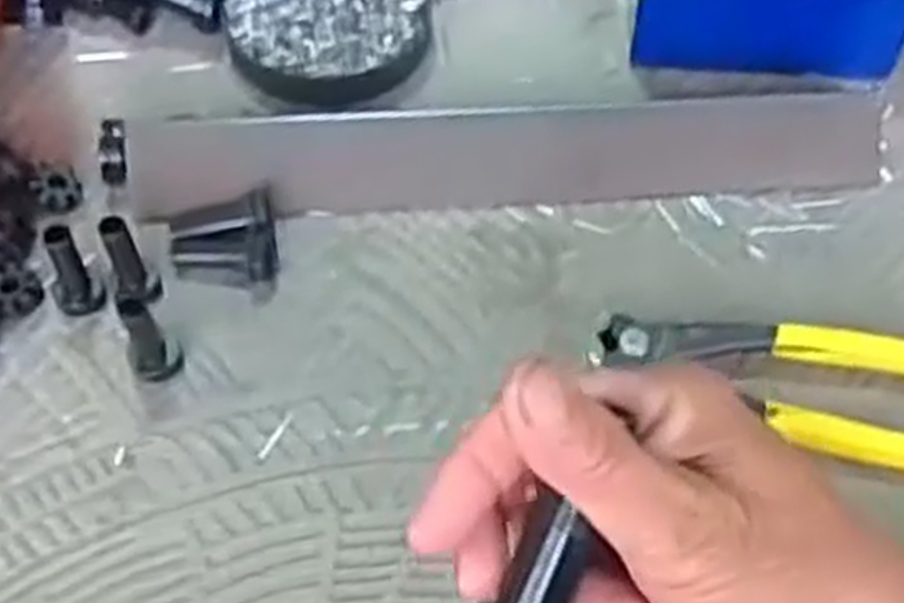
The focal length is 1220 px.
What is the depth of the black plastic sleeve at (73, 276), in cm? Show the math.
Opposite edges: (50, 224), (87, 316)
Physical size ≈ 3.4 cm
Apparent size = √((87 - 50)² + (316 - 224)²) = 99 px
Depth = focal length · physical size / apparent size = 1220 · 3.4 / 99 = 41.9 cm
